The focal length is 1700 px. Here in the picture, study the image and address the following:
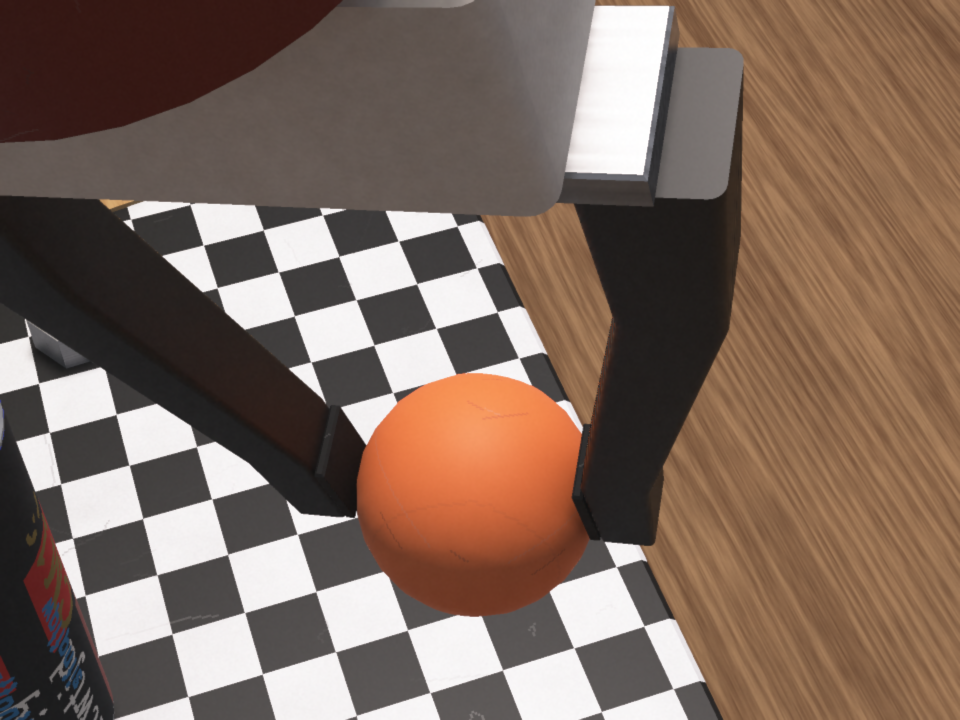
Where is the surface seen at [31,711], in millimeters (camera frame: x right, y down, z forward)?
(-109, 85, 412)

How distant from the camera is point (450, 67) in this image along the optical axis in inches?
6.00

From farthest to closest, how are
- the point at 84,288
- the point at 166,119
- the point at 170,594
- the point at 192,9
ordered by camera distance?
the point at 170,594 > the point at 84,288 > the point at 166,119 > the point at 192,9

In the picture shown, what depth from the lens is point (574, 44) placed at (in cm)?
17.6

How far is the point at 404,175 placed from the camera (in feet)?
0.561

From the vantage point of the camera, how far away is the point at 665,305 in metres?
0.204

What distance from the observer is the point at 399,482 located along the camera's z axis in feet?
0.931

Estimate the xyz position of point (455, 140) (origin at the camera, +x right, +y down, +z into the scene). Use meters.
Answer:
(-0.002, -0.021, 0.163)

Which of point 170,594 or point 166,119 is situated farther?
point 170,594

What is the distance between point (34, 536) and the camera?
0.386m

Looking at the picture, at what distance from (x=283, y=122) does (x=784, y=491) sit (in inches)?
44.26

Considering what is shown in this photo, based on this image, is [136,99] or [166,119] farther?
[166,119]

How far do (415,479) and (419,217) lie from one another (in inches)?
12.26

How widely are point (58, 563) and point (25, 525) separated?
0.098 feet

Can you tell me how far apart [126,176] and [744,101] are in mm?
1401

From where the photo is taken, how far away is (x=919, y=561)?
3.983 ft

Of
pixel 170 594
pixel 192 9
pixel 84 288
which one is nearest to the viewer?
pixel 192 9

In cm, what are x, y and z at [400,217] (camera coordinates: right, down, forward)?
(-2.7, -4.9, 58.6)

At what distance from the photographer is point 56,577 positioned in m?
0.403

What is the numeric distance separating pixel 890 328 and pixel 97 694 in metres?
1.017

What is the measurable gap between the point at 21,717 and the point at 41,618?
30 mm

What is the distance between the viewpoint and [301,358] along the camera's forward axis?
545 millimetres
